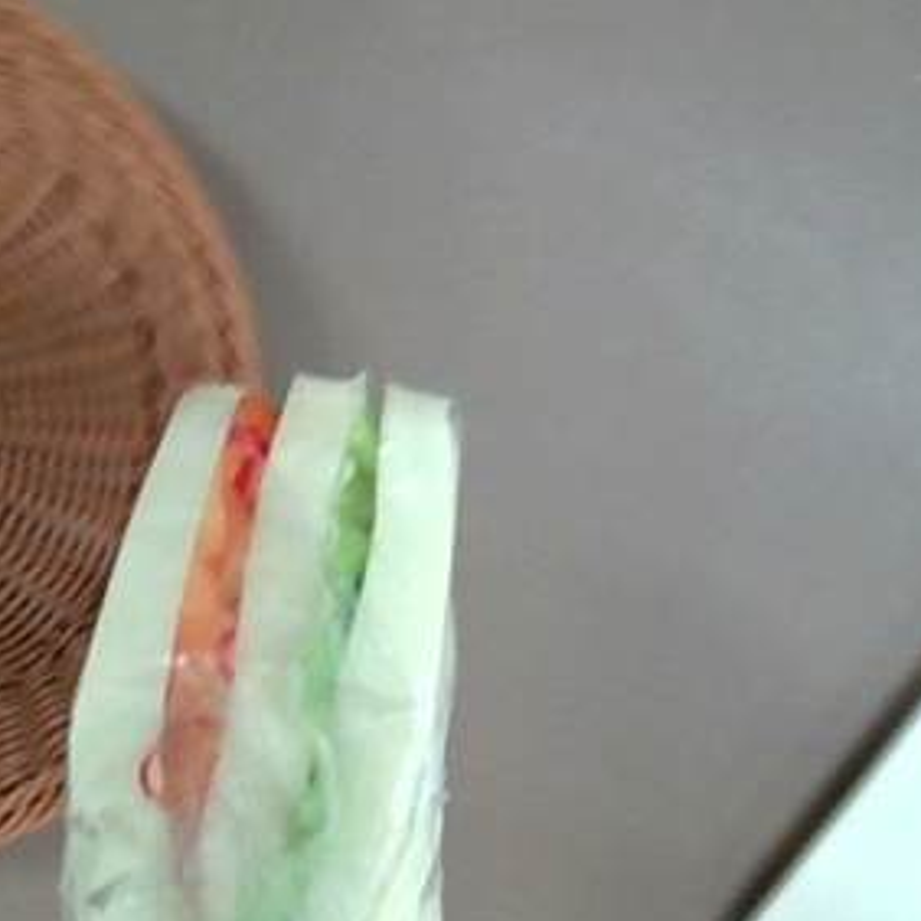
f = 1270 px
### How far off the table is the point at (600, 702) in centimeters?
0.0 cm.

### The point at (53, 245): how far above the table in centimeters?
1.6 cm.

